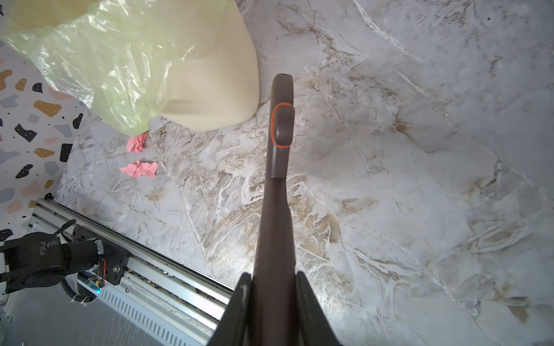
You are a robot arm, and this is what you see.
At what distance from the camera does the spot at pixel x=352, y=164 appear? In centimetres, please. 33.1
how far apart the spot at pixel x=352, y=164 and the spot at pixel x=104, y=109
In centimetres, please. 34.5
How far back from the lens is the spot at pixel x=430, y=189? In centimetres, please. 29.2
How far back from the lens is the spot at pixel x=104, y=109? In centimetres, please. 21.3
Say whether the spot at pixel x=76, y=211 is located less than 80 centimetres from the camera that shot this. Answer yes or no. Yes
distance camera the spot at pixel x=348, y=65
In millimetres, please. 361
